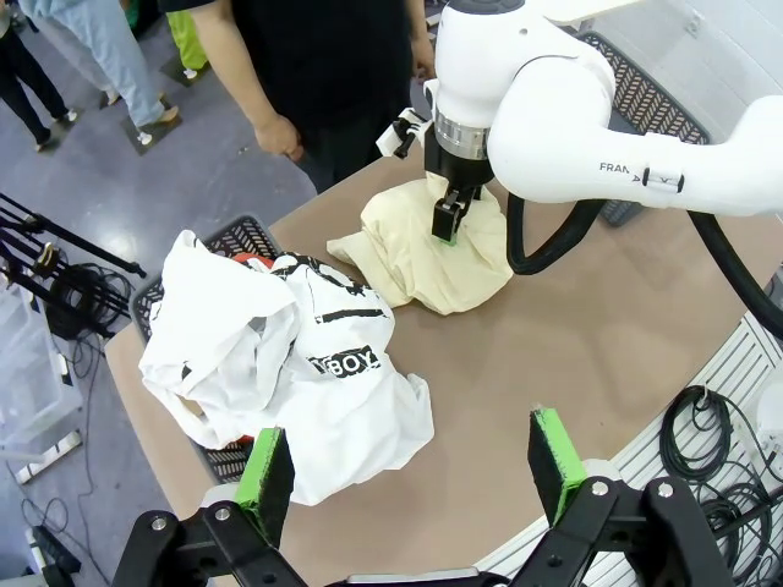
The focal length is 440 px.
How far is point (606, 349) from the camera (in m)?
0.590
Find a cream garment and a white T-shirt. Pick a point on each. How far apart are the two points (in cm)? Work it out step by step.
Cream garment: pixel (428, 251), depth ≈ 59.9 cm
White T-shirt: pixel (288, 366), depth ≈ 46.5 cm
Difference in the image plane ≈ 21.2 cm
Depth difference = 59.9 - 46.5 = 13.4 cm
Total distance = √(difference in the image plane² + depth difference²) = √(21.2² + 13.4²) = 25.1 cm
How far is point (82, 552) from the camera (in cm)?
130.1
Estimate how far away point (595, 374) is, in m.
0.580
